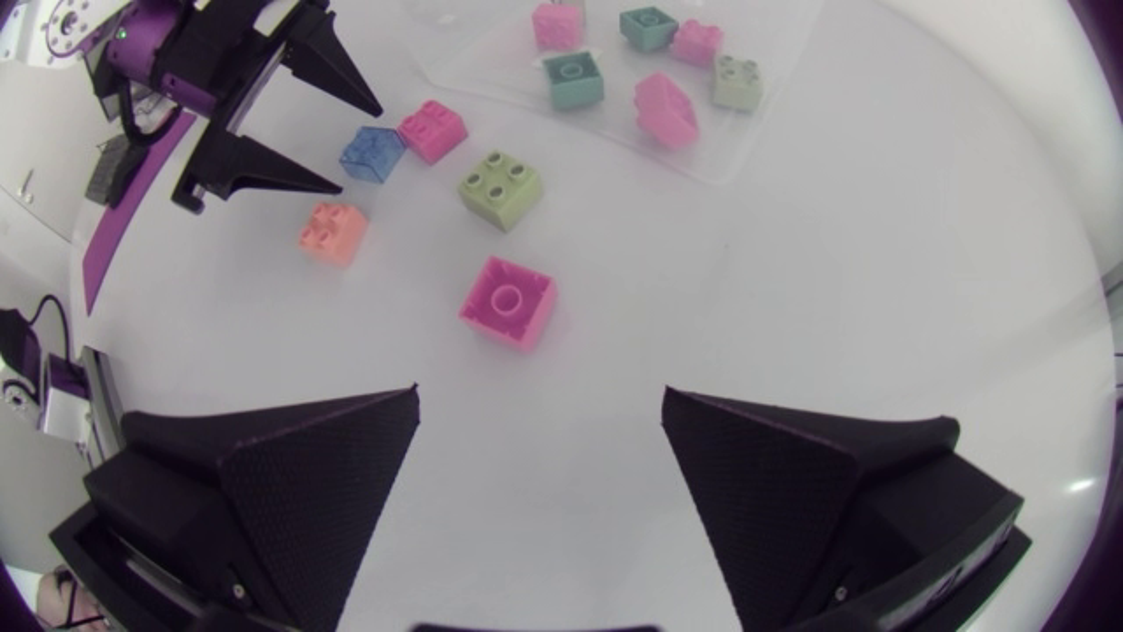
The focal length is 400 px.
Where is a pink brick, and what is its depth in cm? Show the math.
Pixel: (509, 306)
Edges: (492, 337), (526, 269)
Apparent size = √((526 − 492)² + (337 − 269)²) = 76 px
Real size ≈ 3.2 cm
Distance from the camera = focal length × real size ÷ apparent size = 400 × 3.2 ÷ 76 = 16.8 cm
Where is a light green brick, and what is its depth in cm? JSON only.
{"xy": [739, 86], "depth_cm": 20.1}
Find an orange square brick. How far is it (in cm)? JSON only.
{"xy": [334, 230], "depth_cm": 20.2}
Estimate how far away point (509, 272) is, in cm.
17.5
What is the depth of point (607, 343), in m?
0.177
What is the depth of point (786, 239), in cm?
18.3
